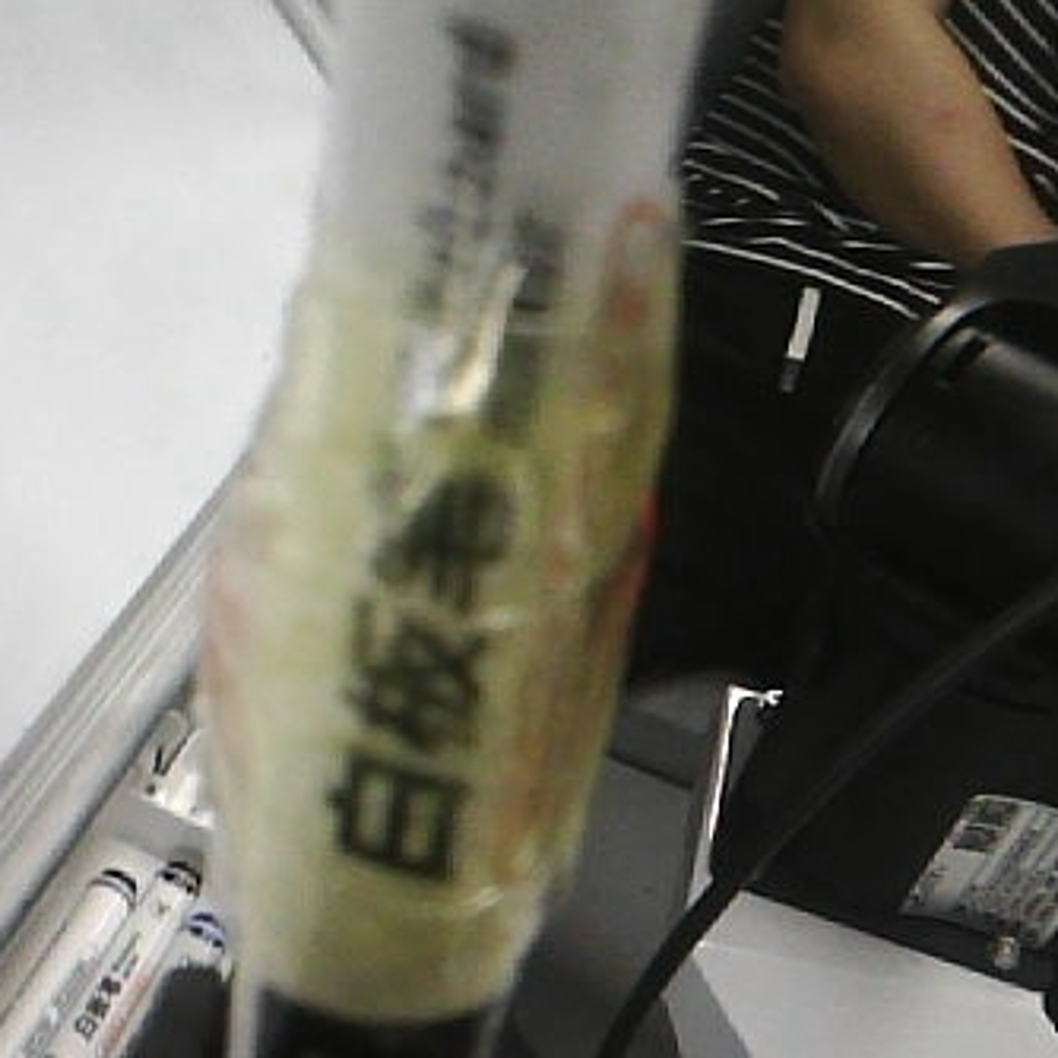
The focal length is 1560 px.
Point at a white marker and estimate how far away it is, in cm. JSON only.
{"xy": [454, 578], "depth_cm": 7.4}
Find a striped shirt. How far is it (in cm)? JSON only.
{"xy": [1046, 77], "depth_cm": 101.5}
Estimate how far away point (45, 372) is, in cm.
32.5
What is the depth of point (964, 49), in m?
1.006
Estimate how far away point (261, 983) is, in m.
0.084
